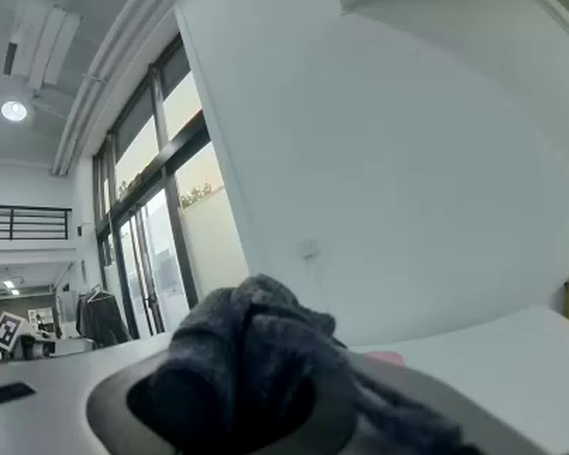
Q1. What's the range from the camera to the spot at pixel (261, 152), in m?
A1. In this image, the depth of the spot at pixel (261, 152) is roughly 1.21 metres.

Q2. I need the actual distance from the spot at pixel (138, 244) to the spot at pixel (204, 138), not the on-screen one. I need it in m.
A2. As the crow flies, the spot at pixel (138, 244) to the spot at pixel (204, 138) is 1.66 metres.

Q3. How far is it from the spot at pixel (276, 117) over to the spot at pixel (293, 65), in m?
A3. The spot at pixel (293, 65) lies at a distance from the spot at pixel (276, 117) of about 0.35 metres.

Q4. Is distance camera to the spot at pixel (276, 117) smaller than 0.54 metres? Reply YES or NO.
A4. NO

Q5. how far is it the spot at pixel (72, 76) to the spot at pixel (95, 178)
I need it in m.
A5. The distance of the spot at pixel (72, 76) from the spot at pixel (95, 178) is about 2.16 metres.

